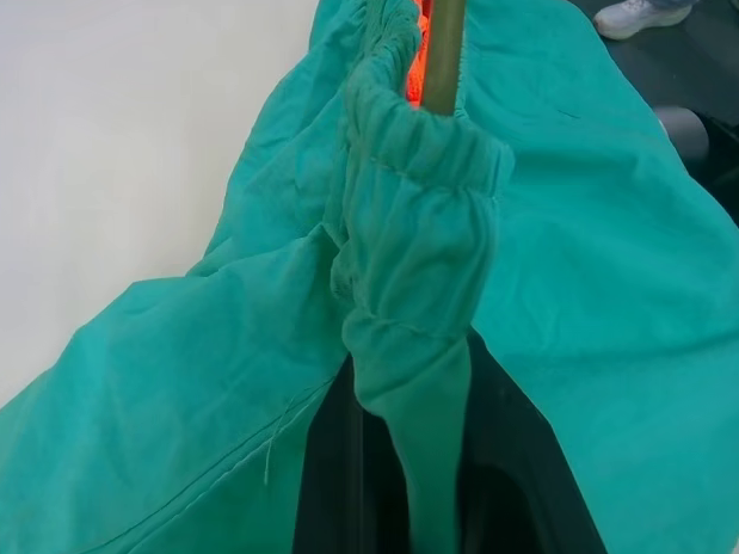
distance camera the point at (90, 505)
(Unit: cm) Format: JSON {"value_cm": 10.7}
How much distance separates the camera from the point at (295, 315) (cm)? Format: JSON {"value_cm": 10.2}
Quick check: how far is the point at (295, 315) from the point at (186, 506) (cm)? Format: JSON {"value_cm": 4.6}
